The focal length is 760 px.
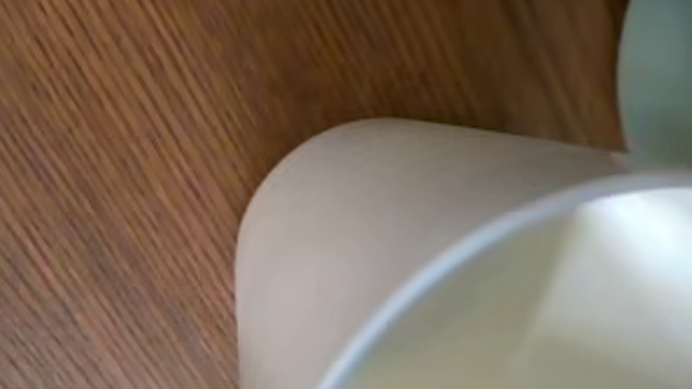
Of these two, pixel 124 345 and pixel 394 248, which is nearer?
pixel 394 248

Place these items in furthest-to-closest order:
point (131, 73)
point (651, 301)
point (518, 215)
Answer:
1. point (131, 73)
2. point (651, 301)
3. point (518, 215)

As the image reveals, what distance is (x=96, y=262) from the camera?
0.483 feet

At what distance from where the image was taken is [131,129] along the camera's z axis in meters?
0.142

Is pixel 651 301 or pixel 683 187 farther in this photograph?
pixel 651 301

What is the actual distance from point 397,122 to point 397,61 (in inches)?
0.53

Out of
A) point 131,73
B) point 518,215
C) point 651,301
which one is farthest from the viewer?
point 131,73

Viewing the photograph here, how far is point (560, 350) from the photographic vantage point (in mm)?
137

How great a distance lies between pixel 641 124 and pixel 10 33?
0.415 ft

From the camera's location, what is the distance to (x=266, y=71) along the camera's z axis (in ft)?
0.481

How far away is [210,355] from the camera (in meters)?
0.159

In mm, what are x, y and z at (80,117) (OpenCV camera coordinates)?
(-51, -15, 139)

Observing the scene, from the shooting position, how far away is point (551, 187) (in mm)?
73

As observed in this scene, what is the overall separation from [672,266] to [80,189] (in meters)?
0.102

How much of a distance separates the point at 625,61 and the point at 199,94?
8.7 cm

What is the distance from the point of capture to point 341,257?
3.48 inches

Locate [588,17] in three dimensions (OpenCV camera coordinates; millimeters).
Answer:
(49, -36, 162)

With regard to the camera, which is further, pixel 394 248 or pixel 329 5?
pixel 329 5

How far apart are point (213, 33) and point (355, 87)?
0.030 meters

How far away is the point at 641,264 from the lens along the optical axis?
0.380 feet

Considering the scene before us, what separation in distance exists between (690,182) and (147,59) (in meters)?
0.098

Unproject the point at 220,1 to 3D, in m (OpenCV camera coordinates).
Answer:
(-0.024, -0.036, 0.140)

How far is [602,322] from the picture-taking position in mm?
126
